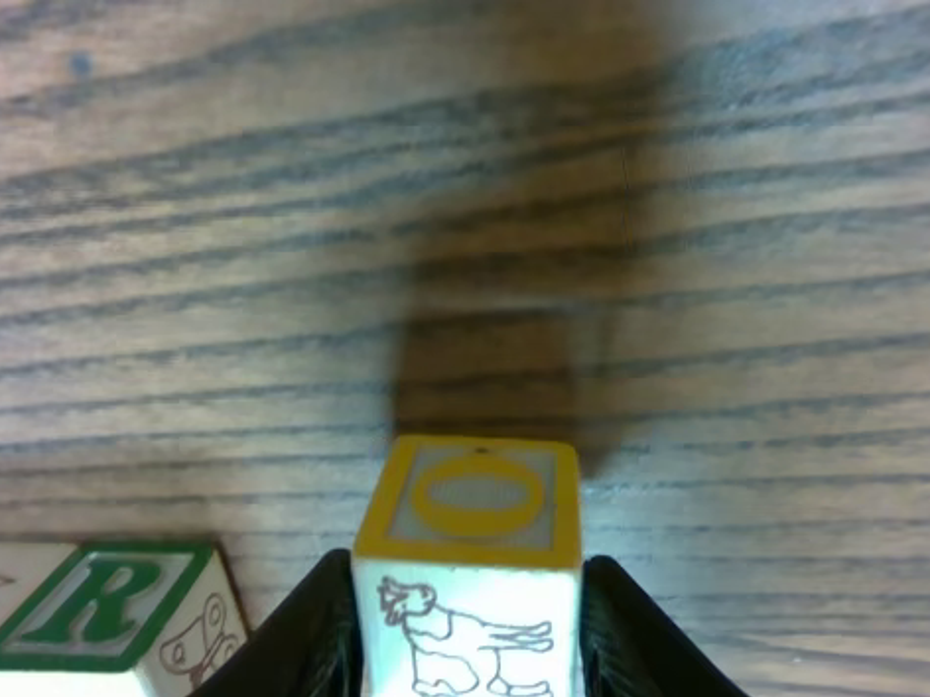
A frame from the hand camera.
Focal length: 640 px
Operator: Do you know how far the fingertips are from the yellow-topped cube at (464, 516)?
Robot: about 1.5 centimeters
